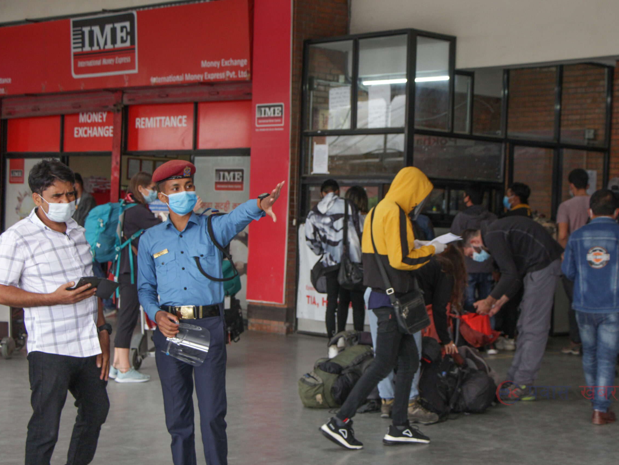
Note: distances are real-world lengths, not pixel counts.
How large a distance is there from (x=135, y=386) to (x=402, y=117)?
4.27 meters

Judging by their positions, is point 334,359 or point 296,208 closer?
point 334,359

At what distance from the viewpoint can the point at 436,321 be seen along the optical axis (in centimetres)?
502

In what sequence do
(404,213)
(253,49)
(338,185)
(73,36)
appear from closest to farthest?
1. (404,213)
2. (338,185)
3. (253,49)
4. (73,36)

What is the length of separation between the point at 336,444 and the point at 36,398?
7.16 ft

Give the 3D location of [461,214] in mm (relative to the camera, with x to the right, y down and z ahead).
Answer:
(1762, -208, 8157)

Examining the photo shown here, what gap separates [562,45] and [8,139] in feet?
31.2

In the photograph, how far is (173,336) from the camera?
3319 mm

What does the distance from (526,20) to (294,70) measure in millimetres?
2825

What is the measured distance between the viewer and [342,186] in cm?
873

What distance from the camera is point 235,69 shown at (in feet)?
30.7

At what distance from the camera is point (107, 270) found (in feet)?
31.0

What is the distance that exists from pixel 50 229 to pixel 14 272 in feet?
0.84

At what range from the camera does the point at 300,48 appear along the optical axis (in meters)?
8.94

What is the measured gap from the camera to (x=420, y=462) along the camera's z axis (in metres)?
4.39

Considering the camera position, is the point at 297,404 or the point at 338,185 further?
the point at 338,185

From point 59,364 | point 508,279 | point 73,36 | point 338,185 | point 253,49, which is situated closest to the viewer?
point 59,364

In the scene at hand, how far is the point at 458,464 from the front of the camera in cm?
435

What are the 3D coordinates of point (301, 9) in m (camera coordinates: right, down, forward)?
(-0.10, -2.79, 8.89)

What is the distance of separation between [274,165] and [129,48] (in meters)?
3.18

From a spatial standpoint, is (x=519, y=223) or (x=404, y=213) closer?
(x=404, y=213)

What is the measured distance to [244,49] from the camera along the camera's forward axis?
9.22 m

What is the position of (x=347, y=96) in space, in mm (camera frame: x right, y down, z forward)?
(478, -1692, 8783)
